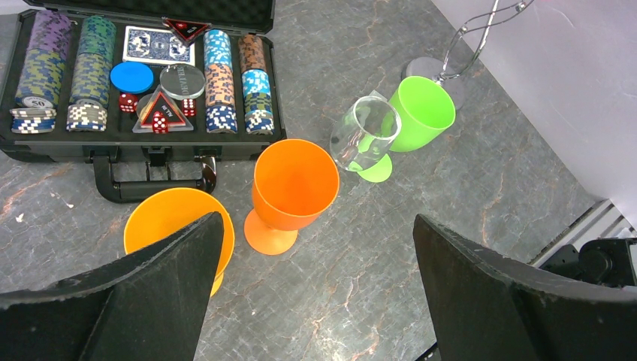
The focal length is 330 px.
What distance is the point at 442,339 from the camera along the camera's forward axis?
4.47 inches

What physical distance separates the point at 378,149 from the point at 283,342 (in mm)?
261

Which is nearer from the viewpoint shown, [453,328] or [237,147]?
[453,328]

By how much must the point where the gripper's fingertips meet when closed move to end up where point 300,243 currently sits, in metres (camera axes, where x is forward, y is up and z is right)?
(0.308, -0.068, -0.030)

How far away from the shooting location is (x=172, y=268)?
0.10 metres

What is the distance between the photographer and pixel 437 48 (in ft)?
2.49

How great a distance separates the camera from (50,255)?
0.36 m

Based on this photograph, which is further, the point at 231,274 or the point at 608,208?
the point at 608,208

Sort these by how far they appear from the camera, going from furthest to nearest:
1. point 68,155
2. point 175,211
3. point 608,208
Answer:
1. point 608,208
2. point 68,155
3. point 175,211

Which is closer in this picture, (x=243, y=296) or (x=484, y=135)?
(x=243, y=296)

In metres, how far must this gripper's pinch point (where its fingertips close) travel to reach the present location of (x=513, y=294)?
0.09

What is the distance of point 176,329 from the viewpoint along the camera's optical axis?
0.10 m

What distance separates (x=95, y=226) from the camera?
0.39 m

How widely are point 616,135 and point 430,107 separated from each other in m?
0.50

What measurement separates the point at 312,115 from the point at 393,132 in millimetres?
227

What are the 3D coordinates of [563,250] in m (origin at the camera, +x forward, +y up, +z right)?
(0.599, -0.127, 0.446)

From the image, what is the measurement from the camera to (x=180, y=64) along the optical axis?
0.45 metres

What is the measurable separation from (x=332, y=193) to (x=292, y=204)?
0.09 m

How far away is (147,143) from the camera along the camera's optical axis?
39.4 cm

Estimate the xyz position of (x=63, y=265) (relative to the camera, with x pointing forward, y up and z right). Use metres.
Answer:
(0.361, -0.095, -0.293)

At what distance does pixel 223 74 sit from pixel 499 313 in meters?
0.46

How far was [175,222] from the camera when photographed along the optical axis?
302 millimetres

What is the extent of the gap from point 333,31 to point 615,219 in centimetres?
72.2

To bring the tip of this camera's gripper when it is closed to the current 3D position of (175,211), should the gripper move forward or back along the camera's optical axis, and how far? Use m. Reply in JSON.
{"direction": "forward", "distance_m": 0.144}

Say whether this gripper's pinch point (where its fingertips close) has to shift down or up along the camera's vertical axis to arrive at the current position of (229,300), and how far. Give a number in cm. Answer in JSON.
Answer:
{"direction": "down", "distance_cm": 12.7}

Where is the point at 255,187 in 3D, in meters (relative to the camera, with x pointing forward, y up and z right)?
(0.296, -0.005, -0.062)

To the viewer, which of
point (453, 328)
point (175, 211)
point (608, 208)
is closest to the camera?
point (453, 328)
